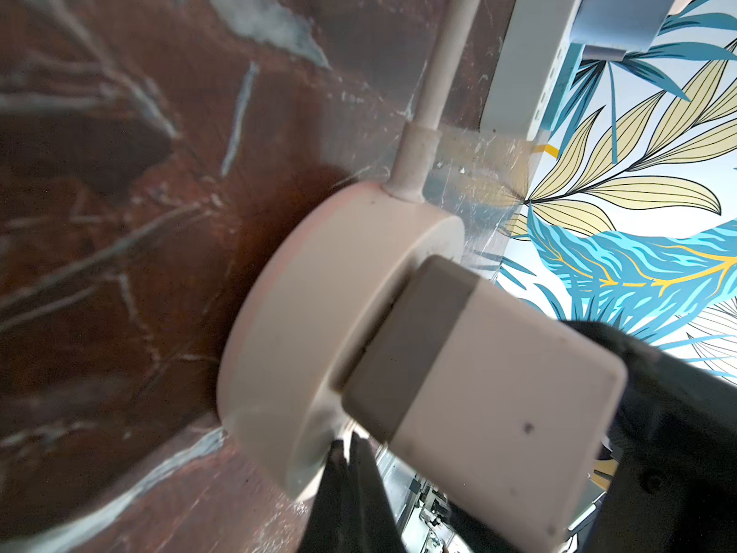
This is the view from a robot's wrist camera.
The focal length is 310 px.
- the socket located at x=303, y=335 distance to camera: 3 inches
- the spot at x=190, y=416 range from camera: 3 inches
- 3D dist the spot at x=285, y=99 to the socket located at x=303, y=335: 2 inches
